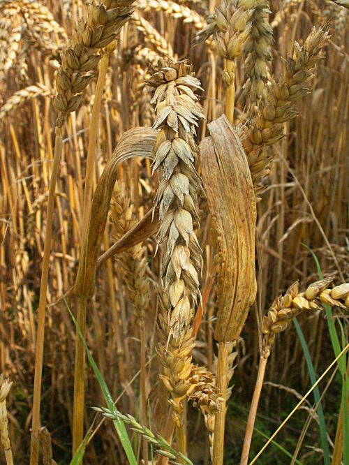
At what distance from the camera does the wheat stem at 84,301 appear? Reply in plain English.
Estimated at 28.8 centimeters.
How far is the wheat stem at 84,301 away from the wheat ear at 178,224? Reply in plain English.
Around 8.6 centimeters, point to point.
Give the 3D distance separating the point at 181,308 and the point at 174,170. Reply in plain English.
Best guess: 3.7 centimeters.
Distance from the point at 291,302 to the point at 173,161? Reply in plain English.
Best guess: 7.0 centimeters.
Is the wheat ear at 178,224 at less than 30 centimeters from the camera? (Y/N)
Y
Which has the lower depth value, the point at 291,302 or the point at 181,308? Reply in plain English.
The point at 181,308 is closest.
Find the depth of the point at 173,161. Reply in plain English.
Somewhere near 21.2 centimeters.
